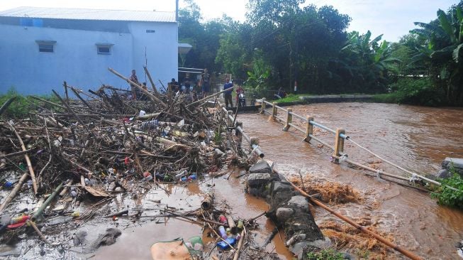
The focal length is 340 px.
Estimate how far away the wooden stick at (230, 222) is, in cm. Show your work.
Edges: (228, 214), (234, 234)
Physical size ≈ 27.2 cm
Apparent size = √((234 - 228)² + (234 - 214)²) = 21 px
Distance = focal length · physical size / apparent size = 340 · 27.2 / 21 = 440.4 cm
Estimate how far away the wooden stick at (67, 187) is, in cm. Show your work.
Edges: (72, 179), (61, 196)
Physical size ≈ 32.6 cm
Apparent size = √((72 - 61)² + (196 - 179)²) = 20 px
Distance = focal length · physical size / apparent size = 340 · 32.6 / 20 = 554.2 cm
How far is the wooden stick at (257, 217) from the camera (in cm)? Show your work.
Edges: (247, 222), (266, 211)
Physical size ≈ 30.9 cm
Apparent size = √((266 - 247)² + (222 - 211)²) = 22 px
Distance = focal length · physical size / apparent size = 340 · 30.9 / 22 = 477.5 cm
